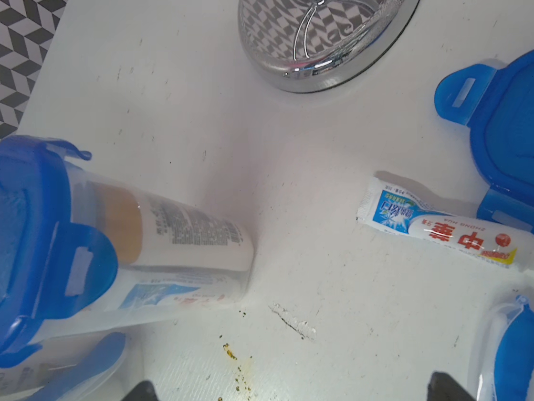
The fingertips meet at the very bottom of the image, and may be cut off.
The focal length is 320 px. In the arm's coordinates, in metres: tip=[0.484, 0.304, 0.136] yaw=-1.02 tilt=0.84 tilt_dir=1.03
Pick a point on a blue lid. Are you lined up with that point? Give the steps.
Blue lid: pixel (17, 244)
Going straight down, the gripper lands at: (360, 350)
Error right in the image ≈ -0.094 m
Error up in the image ≈ 0.044 m
Image right, in the arm's axes = (cos(yaw), sin(yaw)) = (cos(-1.02), sin(-1.02)) = (0.523, -0.852)
Image up, in the arm's axes = (-sin(yaw), cos(yaw)) = (0.852, 0.523)
Move = error right × image right + error up × image up = -0.094 × (0.523, -0.852) + 0.044 × (0.852, 0.523) = (-0.012, 0.103) m
New position = tip + move = (0.484, 0.304) + (-0.012, 0.103) = (0.472, 0.407) m
Length of the move = √((-0.012)² + 0.103²) = 0.104 m
Lined up (within 0.02 m)? 0.104 ≥ 0.02, so no
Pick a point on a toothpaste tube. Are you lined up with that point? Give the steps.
Toothpaste tube: pixel (392, 211)
Going straight down, the gripper lands at: (360, 350)
Error right in the image ≈ 0.026 m
Error up in the image ≈ 0.077 m
Image right, in the arm's axes = (cos(yaw), sin(yaw)) = (cos(-1.02), sin(-1.02)) = (0.523, -0.852)
Image up, in the arm's axes = (-sin(yaw), cos(yaw)) = (0.852, 0.523)
Move = error right × image right + error up × image up = 0.026 × (0.523, -0.852) + 0.077 × (0.852, 0.523) = (0.079, 0.018) m
New position = tip + move = (0.484, 0.304) + (0.079, 0.018) = (0.563, 0.322) m
Length of the move = √(0.079² + 0.018²) = 0.081 m
Lined up (within 0.02 m)? 0.081 ≥ 0.02, so no
